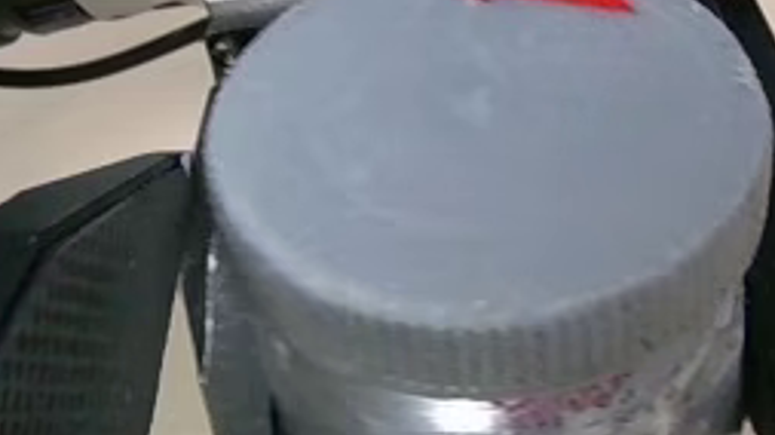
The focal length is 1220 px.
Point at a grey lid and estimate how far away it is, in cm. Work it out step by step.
Pixel: (485, 200)
Opposite edges: (206, 171), (767, 171)
Apparent span = 767 - 206 = 561 px
Actual span ≈ 4.3 cm
Depth = focal length * actual span / apparent span = 1220 * 4.3 / 561 = 9.4 cm
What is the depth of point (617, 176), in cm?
9.1
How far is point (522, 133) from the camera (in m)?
0.095
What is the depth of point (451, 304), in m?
0.082
